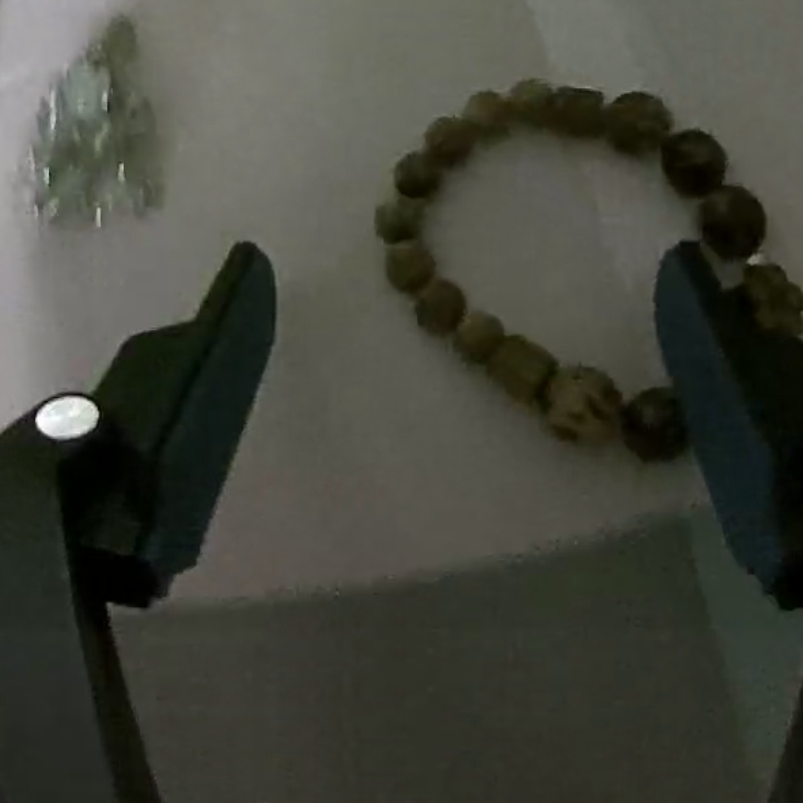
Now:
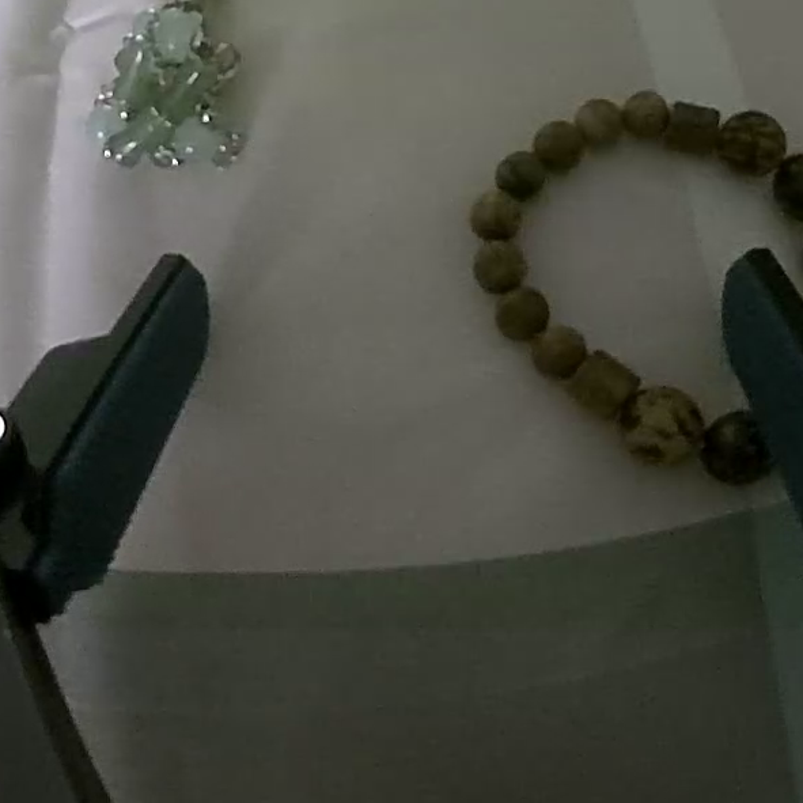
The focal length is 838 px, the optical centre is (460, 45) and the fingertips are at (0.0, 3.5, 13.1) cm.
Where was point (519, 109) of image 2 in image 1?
[417, 116]
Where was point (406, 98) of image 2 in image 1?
[310, 123]
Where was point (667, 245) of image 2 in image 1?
[570, 226]
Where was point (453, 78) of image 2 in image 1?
[353, 97]
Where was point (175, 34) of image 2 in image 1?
[85, 92]
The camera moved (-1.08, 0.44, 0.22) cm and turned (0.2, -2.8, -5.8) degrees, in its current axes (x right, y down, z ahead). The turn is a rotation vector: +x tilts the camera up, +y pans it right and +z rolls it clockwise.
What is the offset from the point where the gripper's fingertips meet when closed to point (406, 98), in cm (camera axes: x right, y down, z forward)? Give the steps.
Same point in image 1: (310, 123)
Lens distortion: small
Without the rotation = (310, 123) rotated by (-0.2, 2.8, 5.8) degrees = (345, 112)
Shift in x = 345 - 406 = -61 px
Pixels from centre = 345 - 460 = -115 px
Depth = (focal length × move right - pixels from centre × move ahead) / shift = (838 × (-1.08) - (-115) × 0.22) / (-61) = (-905.04 - (-25.3)) / (-61) = -879.74 / (-61) = 14.4 cm
Right of the camera = (x - centre x) × depth / focal length = (406 - 460) × 14.4 / 838 = -0.9 cm
Down from the camera = (y - centre y) × depth / focal length = (98 - 45) × 14.4 / 838 = 0.9 cm
From the fingertips = (right, down, depth) - fingertips = (-0.9, 0.9, 14.4) - (0.0, 3.5, 13.1) = (-0.9, -2.6, 1.3) cm
Between the fingers? no
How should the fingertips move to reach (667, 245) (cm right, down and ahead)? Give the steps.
Same point in image 1: (570, 226)
Lens distortion: too large to triangulate
Estimated depth ≈ 12.8 cm
Right of the camera ≈ 3.3 cm
Down from the camera ≈ 3.2 cm
From the fingertips = (right, down, depth) - fingertips = (3.3, 3.2, 12.8) - (0.0, 3.5, 13.1) = (3.3, -0.3, -0.3) cm
Between the fingers? maybe
